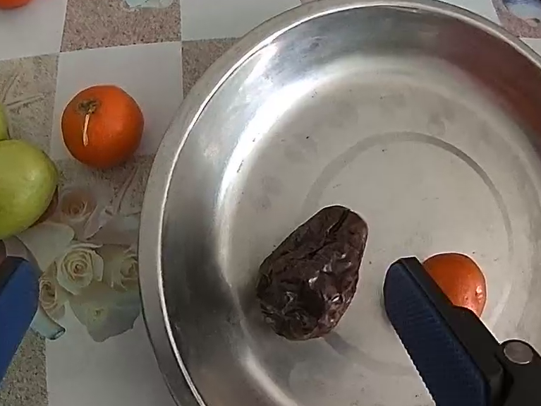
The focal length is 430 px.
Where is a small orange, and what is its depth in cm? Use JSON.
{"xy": [102, 121], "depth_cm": 16.9}
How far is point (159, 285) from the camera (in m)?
0.141
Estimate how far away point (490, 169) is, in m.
0.184
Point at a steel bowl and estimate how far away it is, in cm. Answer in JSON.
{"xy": [404, 111], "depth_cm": 19.7}
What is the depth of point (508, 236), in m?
0.171
